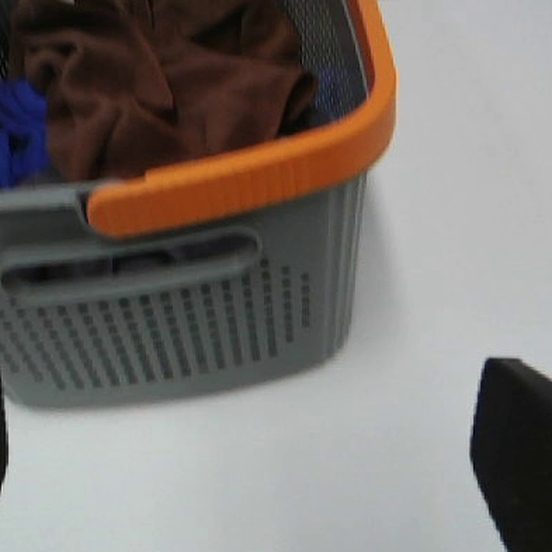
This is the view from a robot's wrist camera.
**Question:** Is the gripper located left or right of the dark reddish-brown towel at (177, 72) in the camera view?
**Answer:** right

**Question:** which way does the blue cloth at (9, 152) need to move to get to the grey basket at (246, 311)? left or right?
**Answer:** right

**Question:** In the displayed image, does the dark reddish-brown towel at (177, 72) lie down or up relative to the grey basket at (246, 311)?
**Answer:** up

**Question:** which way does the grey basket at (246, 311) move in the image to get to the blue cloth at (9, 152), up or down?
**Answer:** up

